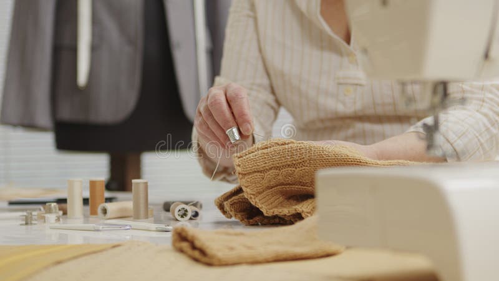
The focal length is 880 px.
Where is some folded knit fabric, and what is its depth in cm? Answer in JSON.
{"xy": [284, 180], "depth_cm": 103.4}
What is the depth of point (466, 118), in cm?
123.6
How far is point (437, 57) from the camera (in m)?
0.821
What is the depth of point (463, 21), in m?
0.825
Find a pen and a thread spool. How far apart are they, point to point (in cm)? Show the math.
Pen: pixel (92, 226), depth ~ 104.2 cm
Thread spool: pixel (140, 199), depth ~ 115.0 cm
Difference across the image ~ 5.1 cm
Depth difference = 115.0 - 104.2 = 10.8 cm
Straight-line distance = sqrt(difference across the image**2 + depth difference**2) = sqrt(5.1**2 + 10.8**2) = 11.9 cm
